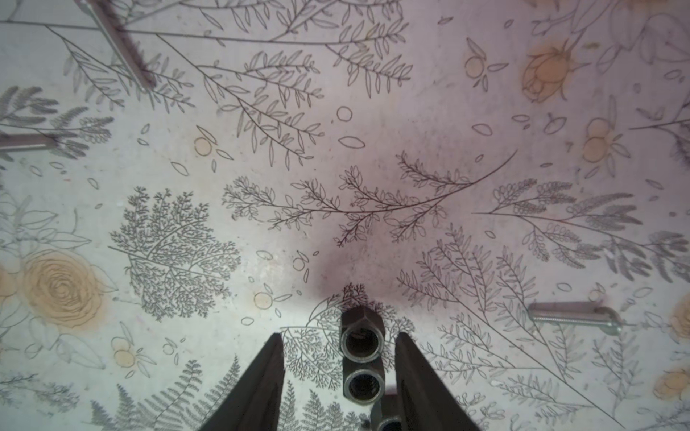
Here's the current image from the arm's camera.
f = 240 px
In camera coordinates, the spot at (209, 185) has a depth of 4 in.
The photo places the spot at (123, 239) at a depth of 4 in.
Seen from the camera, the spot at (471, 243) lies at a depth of 5 in.
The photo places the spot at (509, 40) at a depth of 4 in.
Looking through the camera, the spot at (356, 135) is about 4 in away.
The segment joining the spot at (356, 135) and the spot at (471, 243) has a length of 3 in.
